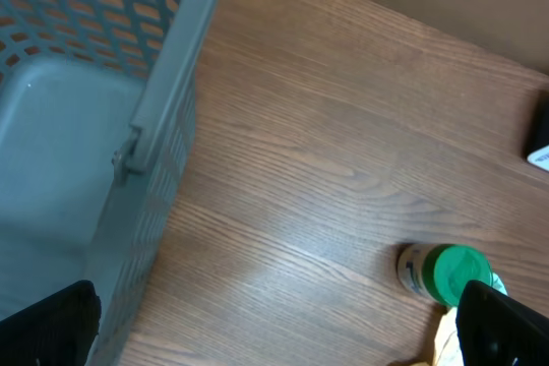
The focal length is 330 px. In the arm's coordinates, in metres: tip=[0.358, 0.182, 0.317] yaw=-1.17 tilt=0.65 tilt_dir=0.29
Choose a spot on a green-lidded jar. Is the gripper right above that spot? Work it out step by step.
Green-lidded jar: pixel (437, 267)
Spot straight below the gripper: (238, 258)
Error right in the image ≈ 0.173 m
Error up in the image ≈ -0.003 m
Image right, in the arm's axes = (cos(yaw), sin(yaw)) = (cos(-1.17), sin(-1.17)) = (0.390, -0.921)
Image up, in the arm's axes = (-sin(yaw), cos(yaw)) = (0.921, 0.390)
Move = error right × image right + error up × image up = 0.173 × (0.390, -0.921) + (-0.003) × (0.921, 0.390) = (0.065, -0.161) m
Target = tip + move = (0.358, 0.182) + (0.065, -0.161) = (0.423, 0.021) m
Length of the move = √(0.065² + (-0.161)²) = 0.174 m
Lined up (within 0.02 m)? 0.174 ≥ 0.02, so no
